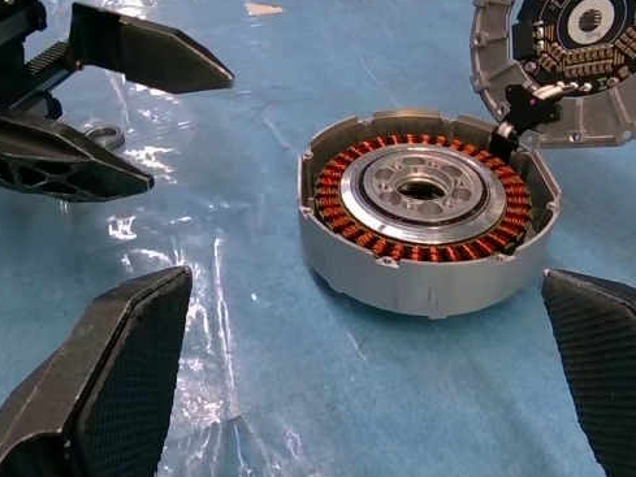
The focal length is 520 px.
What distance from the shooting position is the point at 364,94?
0.287m

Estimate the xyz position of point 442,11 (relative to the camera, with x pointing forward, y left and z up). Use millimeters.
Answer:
(372, -90, 165)

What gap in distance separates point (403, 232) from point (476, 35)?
9.1 centimetres

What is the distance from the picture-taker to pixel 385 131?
21.2cm

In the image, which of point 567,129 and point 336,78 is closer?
point 567,129

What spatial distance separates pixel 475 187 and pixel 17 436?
0.159m

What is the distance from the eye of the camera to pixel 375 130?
21.0 cm

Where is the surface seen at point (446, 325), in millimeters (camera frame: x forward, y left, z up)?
(174, -43, -30)

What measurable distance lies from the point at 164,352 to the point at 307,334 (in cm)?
9.1

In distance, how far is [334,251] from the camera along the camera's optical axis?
17.0cm

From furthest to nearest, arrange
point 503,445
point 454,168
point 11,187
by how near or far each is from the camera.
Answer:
point 454,168 > point 11,187 > point 503,445

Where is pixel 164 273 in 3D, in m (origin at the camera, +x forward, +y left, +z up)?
(0.094, 0.028, -0.007)

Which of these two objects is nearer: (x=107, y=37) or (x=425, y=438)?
(x=425, y=438)

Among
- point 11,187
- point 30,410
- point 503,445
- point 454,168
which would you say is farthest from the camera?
point 454,168

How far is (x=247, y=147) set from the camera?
0.253m

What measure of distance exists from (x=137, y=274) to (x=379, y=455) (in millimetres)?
110

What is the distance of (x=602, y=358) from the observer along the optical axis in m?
0.083

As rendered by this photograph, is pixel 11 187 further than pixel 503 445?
Yes

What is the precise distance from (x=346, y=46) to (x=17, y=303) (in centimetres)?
24.6

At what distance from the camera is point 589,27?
0.582ft

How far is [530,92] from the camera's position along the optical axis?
18.9cm

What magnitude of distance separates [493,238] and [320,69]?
184 millimetres

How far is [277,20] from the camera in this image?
0.367 metres
